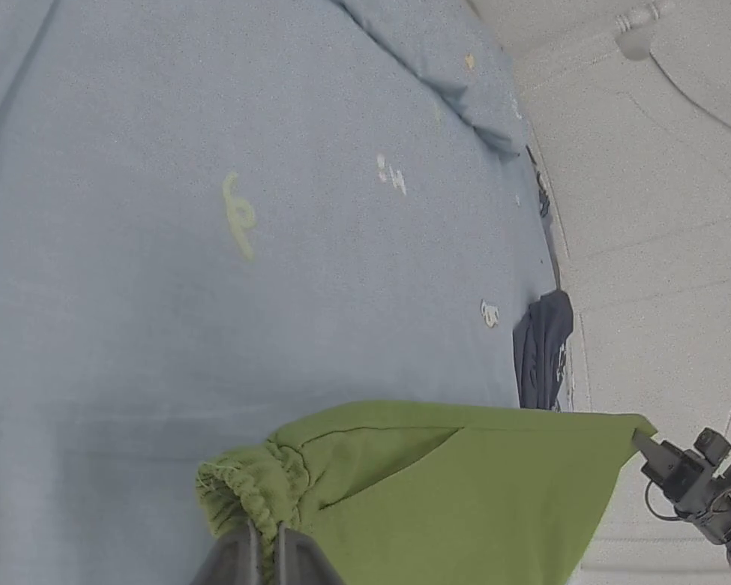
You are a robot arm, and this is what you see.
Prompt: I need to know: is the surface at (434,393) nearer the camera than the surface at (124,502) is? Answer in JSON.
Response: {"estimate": false}

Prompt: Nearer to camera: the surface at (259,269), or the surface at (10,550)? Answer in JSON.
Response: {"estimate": "surface at (10,550)"}

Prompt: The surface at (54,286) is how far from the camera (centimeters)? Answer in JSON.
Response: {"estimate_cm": 12.5}

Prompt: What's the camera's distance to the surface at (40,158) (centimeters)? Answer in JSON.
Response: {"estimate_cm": 12.9}

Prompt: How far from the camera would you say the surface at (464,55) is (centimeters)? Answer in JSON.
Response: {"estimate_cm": 58.3}

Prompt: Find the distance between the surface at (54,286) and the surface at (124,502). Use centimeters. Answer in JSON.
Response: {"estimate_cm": 9.7}

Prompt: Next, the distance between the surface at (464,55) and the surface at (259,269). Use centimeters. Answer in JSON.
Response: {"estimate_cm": 56.1}

